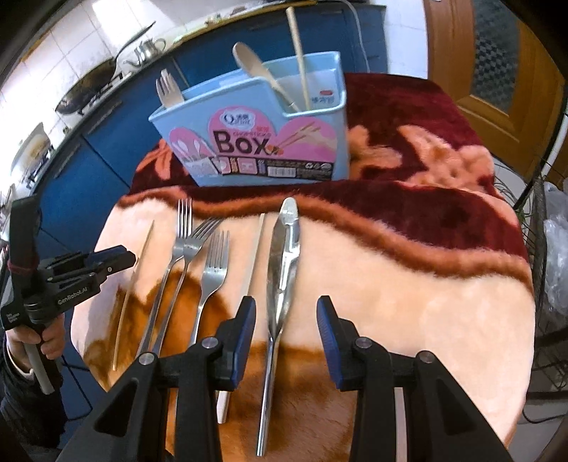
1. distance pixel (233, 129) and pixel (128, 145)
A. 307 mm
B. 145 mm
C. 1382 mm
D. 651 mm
D. 651 mm
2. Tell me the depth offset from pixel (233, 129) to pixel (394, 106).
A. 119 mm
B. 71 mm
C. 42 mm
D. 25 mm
B. 71 mm
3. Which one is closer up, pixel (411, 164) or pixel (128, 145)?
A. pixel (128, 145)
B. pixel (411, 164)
B. pixel (411, 164)
